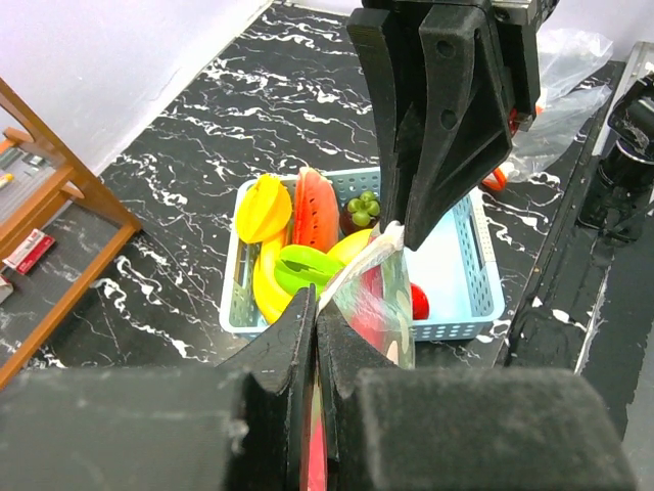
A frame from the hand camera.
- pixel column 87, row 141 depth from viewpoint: 696mm
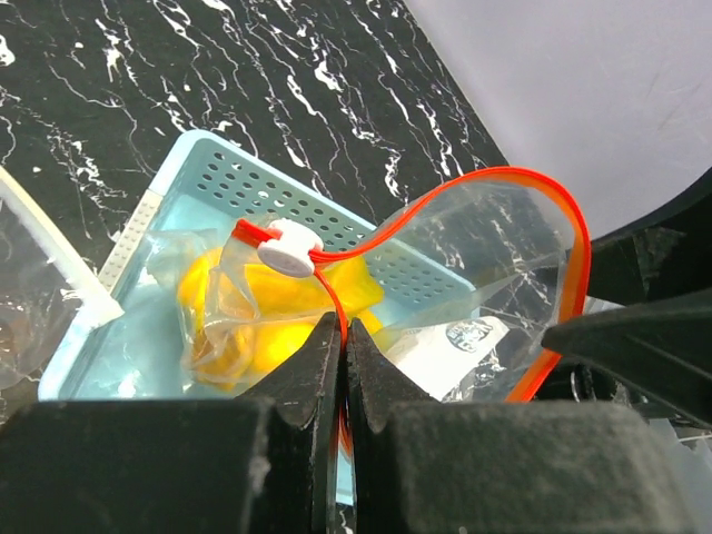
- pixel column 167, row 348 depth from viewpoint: 331mm
